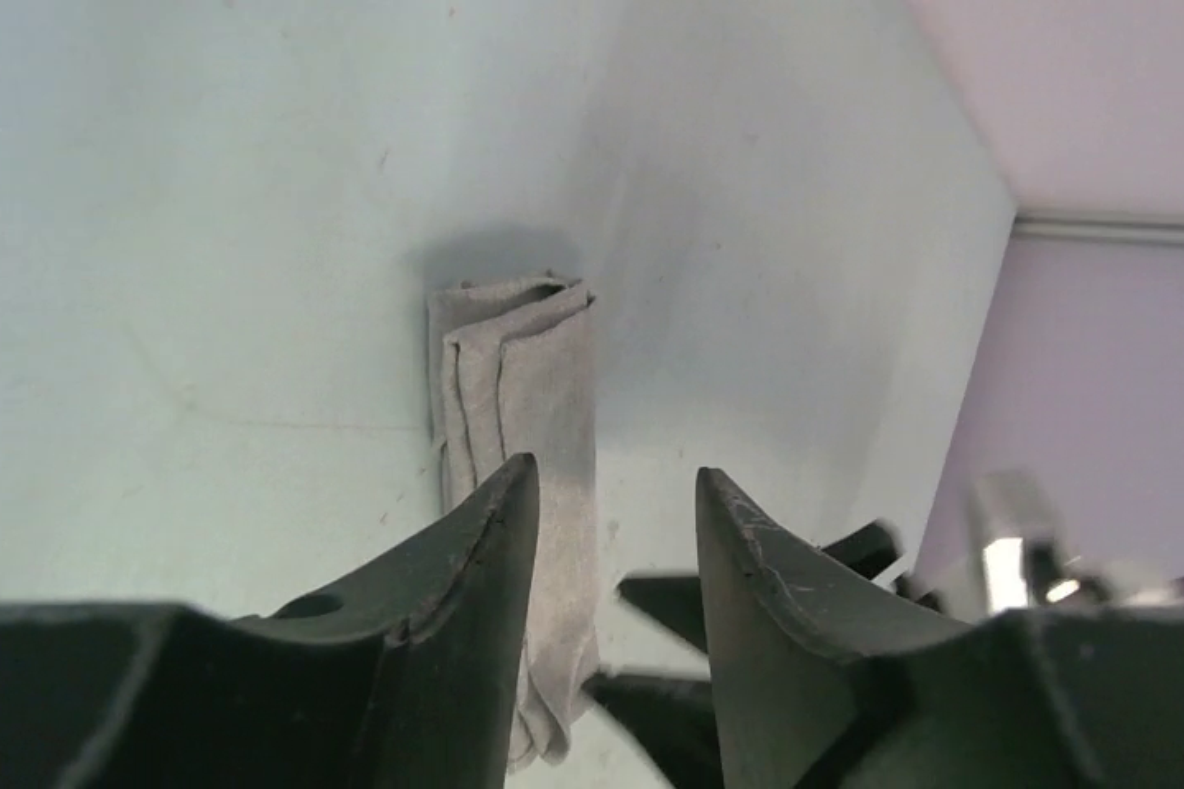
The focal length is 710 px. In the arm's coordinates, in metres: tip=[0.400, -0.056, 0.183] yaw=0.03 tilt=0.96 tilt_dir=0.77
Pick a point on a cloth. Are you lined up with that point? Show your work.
Cloth: at (510, 362)
Where the gripper would land, going straight down: (281, 355)
Gap right in the image ≈ 0.081 m
Gap up in the image ≈ -0.011 m
Image right, in the arm's axes = (cos(yaw), sin(yaw)) = (cos(0.03), sin(0.03)) = (1.000, 0.030)
Image up, in the arm's axes = (-sin(yaw), cos(yaw)) = (-0.030, 1.000)
Move = gap right × image right + gap up × image up = 0.081 × (1.000, 0.030) + (-0.011) × (-0.030, 1.000) = (0.081, -0.009) m
New position = tip + move = (0.400, -0.056) + (0.081, -0.009) = (0.481, -0.065) m
Length of the move = √(0.081² + (-0.009)²) = 0.081 m
Lined up (within 0.02 m)? 0.081 ≥ 0.02, so no
